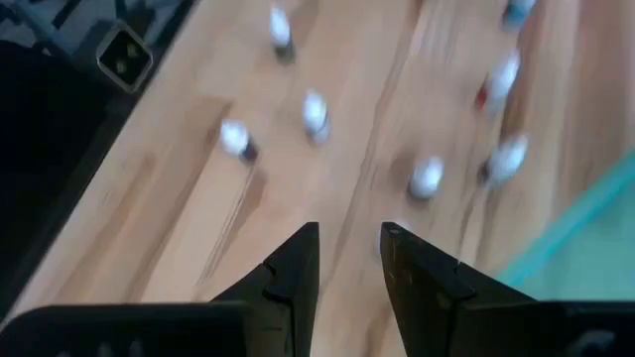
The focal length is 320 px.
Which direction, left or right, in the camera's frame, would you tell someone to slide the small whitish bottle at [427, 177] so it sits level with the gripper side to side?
left
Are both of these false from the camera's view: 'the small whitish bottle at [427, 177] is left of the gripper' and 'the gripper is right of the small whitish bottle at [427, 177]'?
yes
